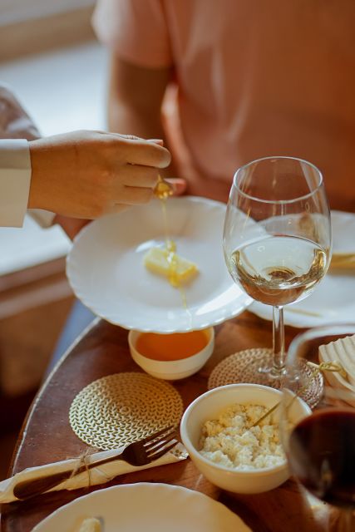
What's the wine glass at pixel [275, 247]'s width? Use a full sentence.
The wine glass at pixel [275, 247] is roughly 0.093 m across.
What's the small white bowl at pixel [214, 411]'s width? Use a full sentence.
The small white bowl at pixel [214, 411] is roughly 0.101 m across.
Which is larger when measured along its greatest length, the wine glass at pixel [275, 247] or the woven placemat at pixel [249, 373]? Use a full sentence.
Comparing the wine glass at pixel [275, 247] and the woven placemat at pixel [249, 373], the one that measures more along its longest axis is the wine glass.
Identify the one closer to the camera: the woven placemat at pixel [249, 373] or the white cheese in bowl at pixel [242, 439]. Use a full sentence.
The nearer to the camera, of the woven placemat at pixel [249, 373] and the white cheese in bowl at pixel [242, 439], is the white cheese in bowl.
